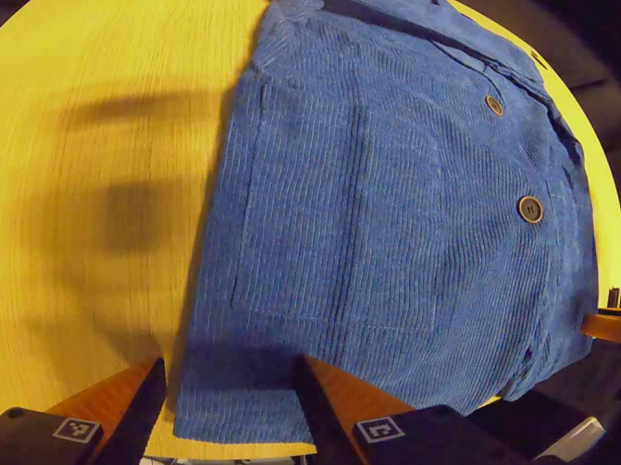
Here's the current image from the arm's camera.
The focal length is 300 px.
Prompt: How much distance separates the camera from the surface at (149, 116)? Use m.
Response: About 0.147 m from the camera.

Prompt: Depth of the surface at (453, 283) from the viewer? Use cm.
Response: It's roughly 17.9 cm from the lens.

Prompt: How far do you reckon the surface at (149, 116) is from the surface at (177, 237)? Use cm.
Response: It comes to 8.8 cm.

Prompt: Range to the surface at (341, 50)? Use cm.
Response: I'd say 17.8 cm.

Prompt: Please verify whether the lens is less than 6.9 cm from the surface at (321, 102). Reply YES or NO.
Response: NO

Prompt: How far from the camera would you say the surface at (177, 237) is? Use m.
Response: Maybe 0.146 m.

